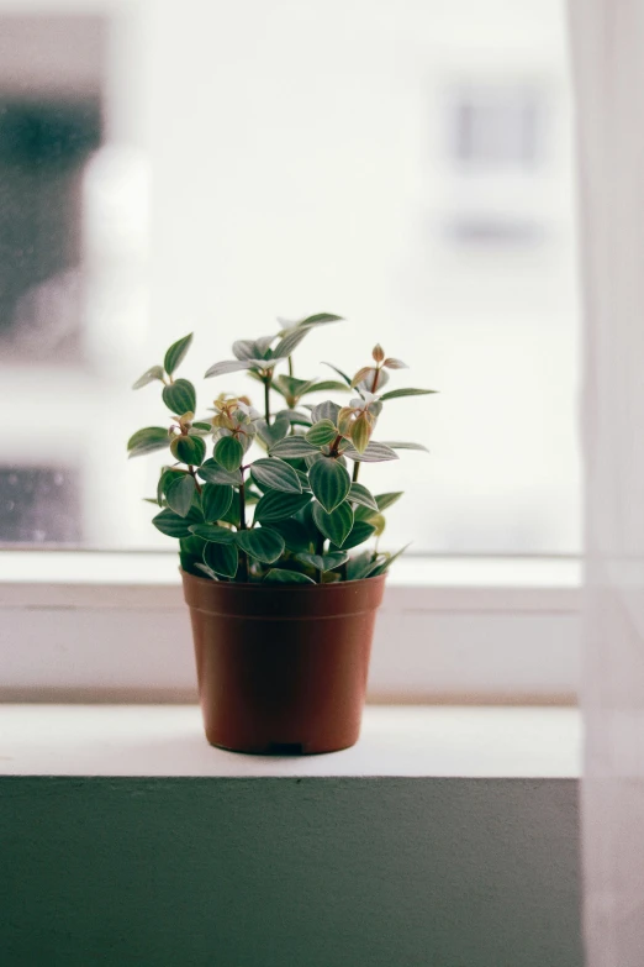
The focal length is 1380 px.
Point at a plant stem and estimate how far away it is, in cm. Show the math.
Pixel: (242, 529)
Endpoints: (242, 471), (243, 581)
Apparent span = √((243 − 242)² + (581 − 471)²) = 110 px
Actual span ≈ 5.8 cm
Depth = focal length × actual span ÷ apparent span = 1380 × 5.8 ÷ 110 = 72.8 cm
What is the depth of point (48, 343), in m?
0.882
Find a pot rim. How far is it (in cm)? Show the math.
Pixel: (279, 587)
Endpoints: (183, 577), (383, 579)
Apparent span = √((383 − 183)² + (579 − 577)²) = 200 px
Actual span ≈ 10.3 cm
Depth = focal length × actual span ÷ apparent span = 1380 × 10.3 ÷ 200 = 71.1 cm
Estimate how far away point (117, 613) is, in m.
0.830
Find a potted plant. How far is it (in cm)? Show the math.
Pixel: (275, 539)
Endpoints: (268, 339), (286, 750)
Apparent span = √((286 − 268)² + (750 − 339)²) = 411 px
Actual span ≈ 21.5 cm
Depth = focal length × actual span ÷ apparent span = 1380 × 21.5 ÷ 411 = 72.2 cm
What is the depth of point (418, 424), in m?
0.891
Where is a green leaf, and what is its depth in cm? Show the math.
Pixel: (405, 393)
Endpoints: (379, 398), (436, 390)
Apparent span = √((436 − 379)² + (398 − 390)²) = 58 px
Actual span ≈ 3.0 cm
Depth = focal length × actual span ÷ apparent span = 1380 × 3.0 ÷ 58 = 71.4 cm
